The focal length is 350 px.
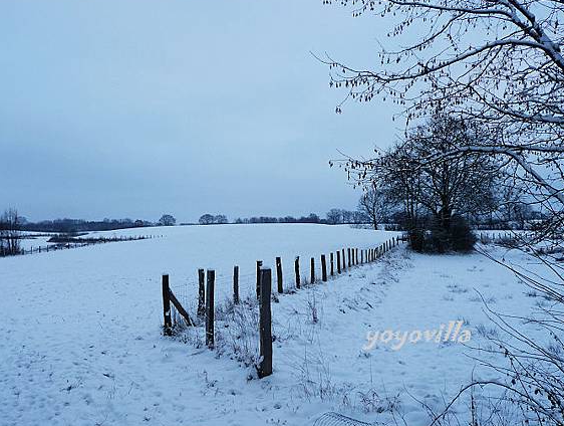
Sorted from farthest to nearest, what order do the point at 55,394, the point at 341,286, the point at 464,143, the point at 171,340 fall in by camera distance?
the point at 341,286 → the point at 171,340 → the point at 55,394 → the point at 464,143

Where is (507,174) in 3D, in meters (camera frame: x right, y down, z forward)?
(2.28, -0.39, 3.48)

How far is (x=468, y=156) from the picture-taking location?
361 centimetres

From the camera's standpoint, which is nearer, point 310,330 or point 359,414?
point 359,414

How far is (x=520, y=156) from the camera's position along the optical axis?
3183 mm

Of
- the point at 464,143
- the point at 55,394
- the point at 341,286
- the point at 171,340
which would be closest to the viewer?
the point at 464,143

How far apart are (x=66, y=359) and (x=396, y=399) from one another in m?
6.17

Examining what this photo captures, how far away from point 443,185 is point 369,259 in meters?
17.7

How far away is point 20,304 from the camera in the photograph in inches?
518

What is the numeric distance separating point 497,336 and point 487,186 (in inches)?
199

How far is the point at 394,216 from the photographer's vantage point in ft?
104

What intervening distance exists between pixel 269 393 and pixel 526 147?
445 centimetres

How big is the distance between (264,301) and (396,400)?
239 cm

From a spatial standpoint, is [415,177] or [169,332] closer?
[415,177]

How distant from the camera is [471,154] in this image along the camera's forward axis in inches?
137

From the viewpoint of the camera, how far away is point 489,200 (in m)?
3.96

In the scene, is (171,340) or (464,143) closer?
(464,143)

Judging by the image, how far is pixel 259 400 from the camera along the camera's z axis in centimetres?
486

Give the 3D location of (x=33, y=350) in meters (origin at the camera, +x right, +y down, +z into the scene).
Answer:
(-5.40, 2.98, 7.54)

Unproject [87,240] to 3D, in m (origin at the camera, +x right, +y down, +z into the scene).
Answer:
(-35.26, 5.04, 62.98)

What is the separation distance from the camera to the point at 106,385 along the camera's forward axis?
5.56m

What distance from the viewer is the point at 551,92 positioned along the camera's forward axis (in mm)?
3383

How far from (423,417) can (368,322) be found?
15.1 ft
